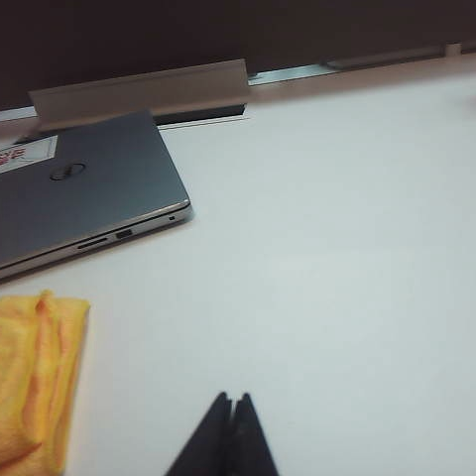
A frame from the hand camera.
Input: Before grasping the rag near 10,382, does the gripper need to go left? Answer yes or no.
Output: Yes.
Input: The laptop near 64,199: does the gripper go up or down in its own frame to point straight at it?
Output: Down.
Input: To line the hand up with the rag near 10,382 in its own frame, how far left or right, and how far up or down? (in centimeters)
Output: Left 15.0 cm; down 13.0 cm.
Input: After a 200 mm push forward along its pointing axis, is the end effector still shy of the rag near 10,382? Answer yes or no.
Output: No.
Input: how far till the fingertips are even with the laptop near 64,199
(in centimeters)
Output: 34.8 cm.
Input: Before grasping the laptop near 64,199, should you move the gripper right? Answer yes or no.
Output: No.
